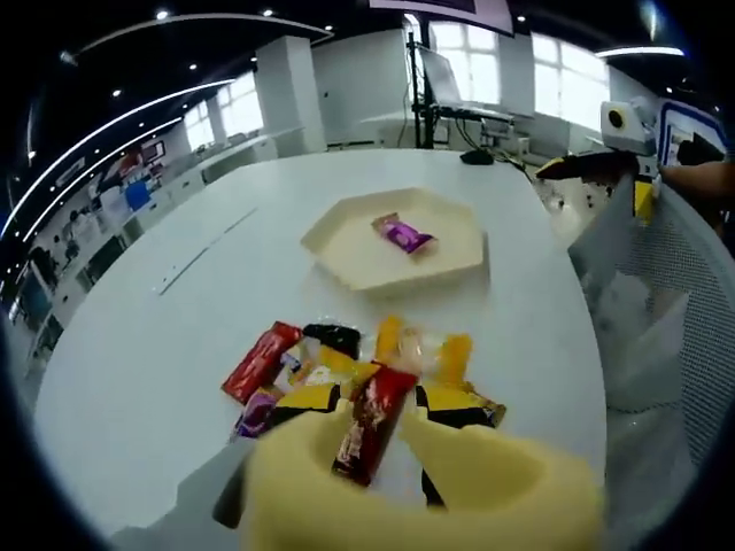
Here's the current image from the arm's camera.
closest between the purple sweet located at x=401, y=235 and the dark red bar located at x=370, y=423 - The dark red bar.
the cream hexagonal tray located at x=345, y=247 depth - 291 millimeters.
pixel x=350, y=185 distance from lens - 474 millimeters.
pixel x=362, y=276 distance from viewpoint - 250 millimeters.
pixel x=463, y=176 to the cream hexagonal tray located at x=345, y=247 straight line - 340 millimeters.
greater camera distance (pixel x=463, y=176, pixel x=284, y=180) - Pixel x=284, y=180.
